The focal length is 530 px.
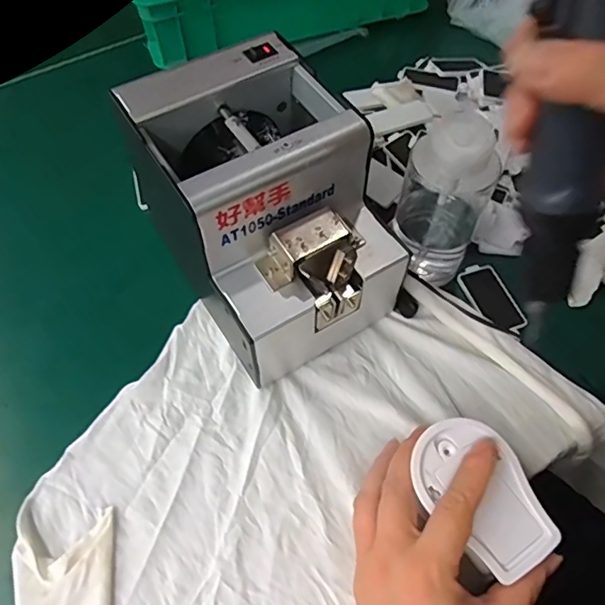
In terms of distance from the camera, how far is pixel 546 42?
21.5cm

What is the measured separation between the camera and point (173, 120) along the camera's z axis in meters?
0.351

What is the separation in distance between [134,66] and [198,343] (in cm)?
35.9

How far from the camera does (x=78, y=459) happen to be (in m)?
0.360

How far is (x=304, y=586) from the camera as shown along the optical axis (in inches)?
12.67

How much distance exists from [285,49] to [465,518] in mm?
316

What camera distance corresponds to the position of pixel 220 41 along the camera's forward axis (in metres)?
0.559

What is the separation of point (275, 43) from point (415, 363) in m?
0.251

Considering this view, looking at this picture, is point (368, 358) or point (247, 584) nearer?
point (247, 584)

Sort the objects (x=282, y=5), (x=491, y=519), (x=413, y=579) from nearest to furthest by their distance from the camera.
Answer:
(x=413, y=579) → (x=491, y=519) → (x=282, y=5)

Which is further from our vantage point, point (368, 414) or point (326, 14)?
point (326, 14)

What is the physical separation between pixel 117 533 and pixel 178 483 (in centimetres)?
4.7

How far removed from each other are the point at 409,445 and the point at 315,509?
7.8 cm

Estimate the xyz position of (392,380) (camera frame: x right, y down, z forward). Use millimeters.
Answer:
(67, 58, 392)

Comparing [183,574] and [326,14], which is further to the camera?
[326,14]

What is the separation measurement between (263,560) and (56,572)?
126mm

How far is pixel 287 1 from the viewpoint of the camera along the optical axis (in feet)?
1.820

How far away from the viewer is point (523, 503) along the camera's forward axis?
0.994 feet

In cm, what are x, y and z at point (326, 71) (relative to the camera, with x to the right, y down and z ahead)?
(3.0, -28.1, 64.3)

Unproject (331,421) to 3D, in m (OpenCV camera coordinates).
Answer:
(0.021, 0.085, 0.375)

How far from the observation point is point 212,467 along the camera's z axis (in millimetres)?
358

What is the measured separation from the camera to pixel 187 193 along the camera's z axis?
295 millimetres

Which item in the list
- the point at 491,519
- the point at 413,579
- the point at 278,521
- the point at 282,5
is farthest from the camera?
the point at 282,5
